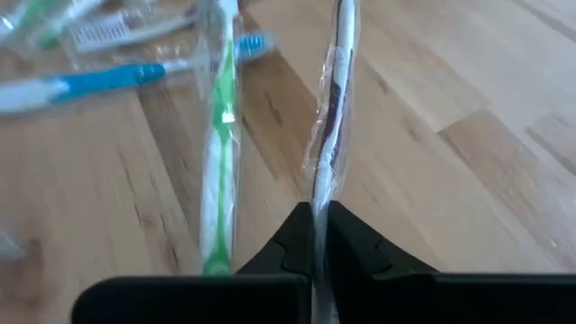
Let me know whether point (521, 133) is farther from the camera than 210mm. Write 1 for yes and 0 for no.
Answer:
0
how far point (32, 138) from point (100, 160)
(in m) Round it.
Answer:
Around 0.04m.
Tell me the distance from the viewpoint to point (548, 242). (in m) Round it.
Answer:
Around 0.12m.
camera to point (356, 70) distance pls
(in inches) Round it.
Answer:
Around 7in.
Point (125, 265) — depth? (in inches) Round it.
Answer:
Around 5in.
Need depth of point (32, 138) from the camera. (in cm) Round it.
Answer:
Around 15cm.
